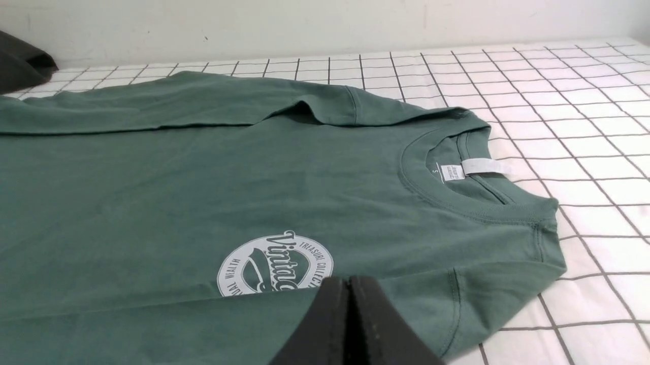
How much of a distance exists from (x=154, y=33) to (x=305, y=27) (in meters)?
0.24

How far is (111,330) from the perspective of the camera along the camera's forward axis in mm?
296

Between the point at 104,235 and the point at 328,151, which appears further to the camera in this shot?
the point at 328,151

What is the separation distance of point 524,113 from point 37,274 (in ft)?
1.67

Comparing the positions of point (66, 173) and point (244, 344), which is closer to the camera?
point (244, 344)

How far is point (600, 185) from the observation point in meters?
0.41

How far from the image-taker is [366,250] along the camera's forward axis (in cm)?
34.6

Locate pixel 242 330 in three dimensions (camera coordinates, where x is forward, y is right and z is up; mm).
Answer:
(288, -57, -88)

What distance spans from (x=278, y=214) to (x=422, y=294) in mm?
144

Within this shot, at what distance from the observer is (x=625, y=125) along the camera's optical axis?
504mm

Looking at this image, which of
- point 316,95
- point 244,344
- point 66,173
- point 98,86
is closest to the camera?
point 244,344

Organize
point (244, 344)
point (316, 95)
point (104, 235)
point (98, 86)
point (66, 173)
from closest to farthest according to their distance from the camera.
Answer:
point (244, 344), point (104, 235), point (66, 173), point (316, 95), point (98, 86)

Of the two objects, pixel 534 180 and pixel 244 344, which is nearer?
pixel 244 344

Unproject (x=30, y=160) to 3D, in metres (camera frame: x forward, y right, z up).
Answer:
(0.503, -0.331, 0.033)

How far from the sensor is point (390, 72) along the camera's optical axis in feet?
2.24

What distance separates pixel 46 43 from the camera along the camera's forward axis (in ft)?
2.42

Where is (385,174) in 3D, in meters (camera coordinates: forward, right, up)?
(0.438, 0.048, 0.016)

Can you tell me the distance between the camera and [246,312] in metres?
0.30

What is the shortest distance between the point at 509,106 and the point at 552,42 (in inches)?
11.29

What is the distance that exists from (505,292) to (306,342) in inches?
10.10

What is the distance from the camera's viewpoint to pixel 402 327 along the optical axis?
0.09 meters

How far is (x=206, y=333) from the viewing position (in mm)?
288

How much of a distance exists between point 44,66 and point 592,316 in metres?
0.82
